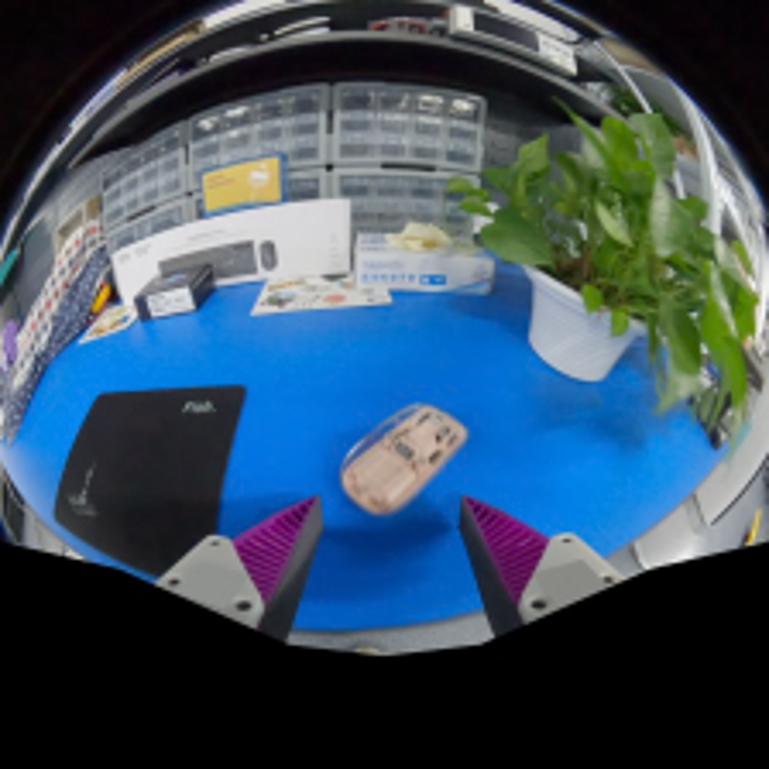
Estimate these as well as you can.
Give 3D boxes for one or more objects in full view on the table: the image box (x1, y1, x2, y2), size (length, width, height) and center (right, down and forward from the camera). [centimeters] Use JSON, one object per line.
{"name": "beige computer mouse", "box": [343, 405, 467, 515], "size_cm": [10.4, 6.4, 1.8], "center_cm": [1.3, 5.3, 23.1]}

